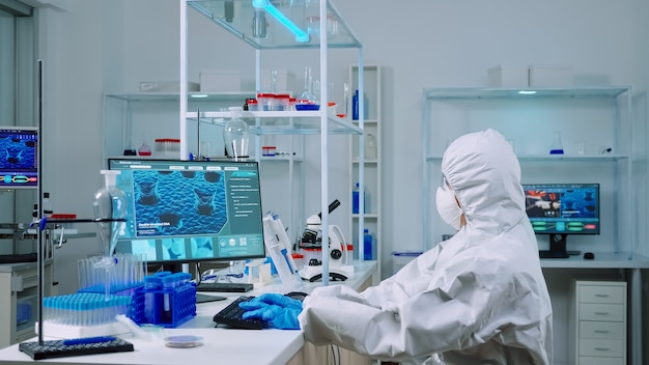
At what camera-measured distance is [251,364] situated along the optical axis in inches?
60.9

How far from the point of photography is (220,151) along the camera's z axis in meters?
5.44

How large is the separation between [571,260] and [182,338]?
3674 mm

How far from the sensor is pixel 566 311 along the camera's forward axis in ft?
17.6

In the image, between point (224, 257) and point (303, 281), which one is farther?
point (303, 281)

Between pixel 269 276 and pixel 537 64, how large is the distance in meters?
3.11

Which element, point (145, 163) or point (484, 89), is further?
point (484, 89)

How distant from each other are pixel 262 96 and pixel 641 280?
333cm

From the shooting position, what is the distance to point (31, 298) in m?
4.60

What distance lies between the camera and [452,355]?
6.51ft

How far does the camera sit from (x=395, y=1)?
5.57 m

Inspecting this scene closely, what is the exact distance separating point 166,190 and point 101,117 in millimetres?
3478

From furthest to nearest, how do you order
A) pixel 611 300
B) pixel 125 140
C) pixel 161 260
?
pixel 125 140, pixel 611 300, pixel 161 260

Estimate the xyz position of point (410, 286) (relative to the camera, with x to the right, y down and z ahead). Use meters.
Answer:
(0.28, 0.34, 2.45)

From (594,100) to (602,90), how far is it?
0.26m

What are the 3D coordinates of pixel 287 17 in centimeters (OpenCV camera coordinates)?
(-15, -69, 309)

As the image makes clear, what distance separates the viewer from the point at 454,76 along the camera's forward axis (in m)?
5.50

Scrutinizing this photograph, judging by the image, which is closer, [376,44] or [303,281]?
[303,281]

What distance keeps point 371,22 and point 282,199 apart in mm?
1491

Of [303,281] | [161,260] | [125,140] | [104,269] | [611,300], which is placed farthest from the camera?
[125,140]

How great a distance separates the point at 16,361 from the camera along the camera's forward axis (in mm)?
1589

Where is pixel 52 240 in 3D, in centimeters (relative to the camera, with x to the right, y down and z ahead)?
(-161, 34, 439)

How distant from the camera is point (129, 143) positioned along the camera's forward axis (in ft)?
18.5
